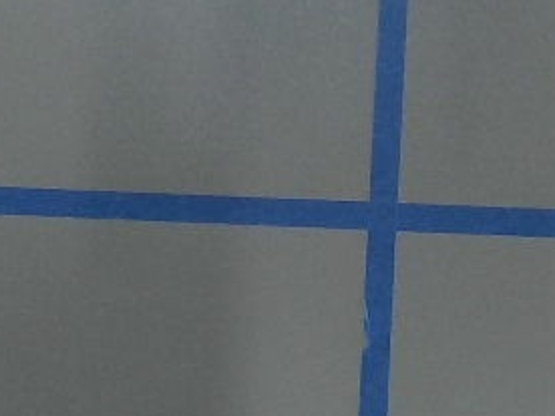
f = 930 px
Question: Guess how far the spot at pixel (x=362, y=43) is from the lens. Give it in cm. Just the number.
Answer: 33.5

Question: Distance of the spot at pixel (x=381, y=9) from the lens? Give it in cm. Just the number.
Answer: 33.6

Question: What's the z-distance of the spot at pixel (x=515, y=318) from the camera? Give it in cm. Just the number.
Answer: 32.6

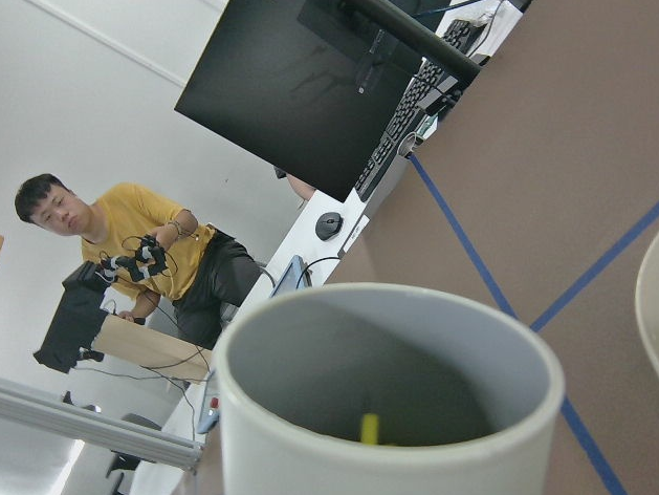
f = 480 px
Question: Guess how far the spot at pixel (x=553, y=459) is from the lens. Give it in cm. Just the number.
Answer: 34.3

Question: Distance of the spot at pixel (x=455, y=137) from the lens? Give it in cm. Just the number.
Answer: 66.7

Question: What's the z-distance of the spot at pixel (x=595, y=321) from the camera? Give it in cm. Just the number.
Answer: 36.2

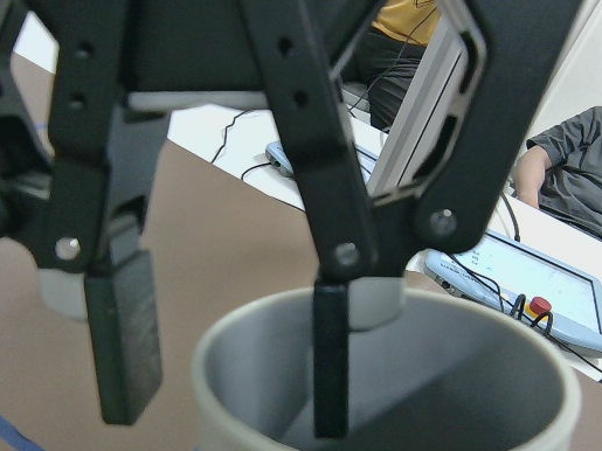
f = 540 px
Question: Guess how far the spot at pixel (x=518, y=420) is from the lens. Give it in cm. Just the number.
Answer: 13.6

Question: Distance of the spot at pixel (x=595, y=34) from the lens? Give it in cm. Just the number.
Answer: 207.8

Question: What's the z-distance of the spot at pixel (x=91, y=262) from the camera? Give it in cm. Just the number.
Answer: 11.0

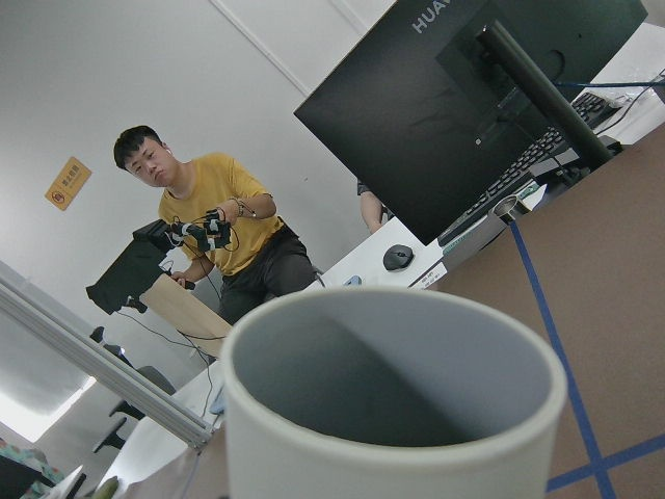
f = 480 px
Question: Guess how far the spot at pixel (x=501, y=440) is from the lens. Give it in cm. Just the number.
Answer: 9.0

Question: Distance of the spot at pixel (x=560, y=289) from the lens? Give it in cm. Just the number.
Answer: 54.8

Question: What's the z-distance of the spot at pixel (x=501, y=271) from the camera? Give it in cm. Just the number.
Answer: 65.8

